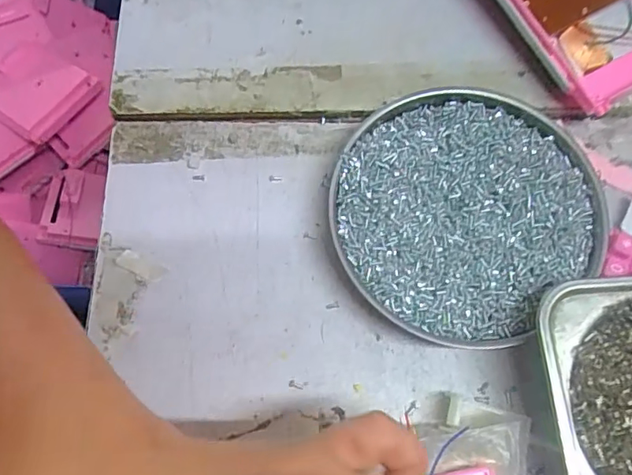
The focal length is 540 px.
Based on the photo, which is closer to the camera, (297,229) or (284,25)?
(297,229)

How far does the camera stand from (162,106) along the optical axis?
0.305m

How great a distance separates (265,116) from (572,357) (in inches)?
7.95

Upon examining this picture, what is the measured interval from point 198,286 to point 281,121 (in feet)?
0.350

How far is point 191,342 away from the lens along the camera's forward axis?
10.75 inches

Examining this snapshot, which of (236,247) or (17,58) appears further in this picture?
(17,58)

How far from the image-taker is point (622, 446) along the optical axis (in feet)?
0.738

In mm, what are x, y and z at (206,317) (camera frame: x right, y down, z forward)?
(-57, 41, 277)

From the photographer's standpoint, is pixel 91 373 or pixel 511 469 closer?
pixel 91 373

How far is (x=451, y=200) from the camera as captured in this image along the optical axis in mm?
279

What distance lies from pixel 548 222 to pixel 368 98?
0.393 feet

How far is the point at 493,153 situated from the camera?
28.4 cm

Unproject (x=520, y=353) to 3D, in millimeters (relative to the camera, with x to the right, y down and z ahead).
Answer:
(104, 59, 273)

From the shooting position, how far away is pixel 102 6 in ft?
3.448

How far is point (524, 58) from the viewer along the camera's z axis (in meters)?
0.315

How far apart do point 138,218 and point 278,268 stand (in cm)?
8.1

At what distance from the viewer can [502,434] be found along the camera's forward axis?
23.1 centimetres

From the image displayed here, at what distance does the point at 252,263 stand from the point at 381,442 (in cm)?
12.7

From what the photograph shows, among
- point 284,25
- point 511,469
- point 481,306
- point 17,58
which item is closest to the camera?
point 511,469

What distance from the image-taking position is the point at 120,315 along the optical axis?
276 millimetres

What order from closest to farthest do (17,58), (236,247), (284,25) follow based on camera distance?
(236,247) → (284,25) → (17,58)

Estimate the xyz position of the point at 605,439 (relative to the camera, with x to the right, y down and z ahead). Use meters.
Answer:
(0.122, 0.085, 0.226)

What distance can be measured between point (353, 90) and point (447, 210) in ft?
0.300
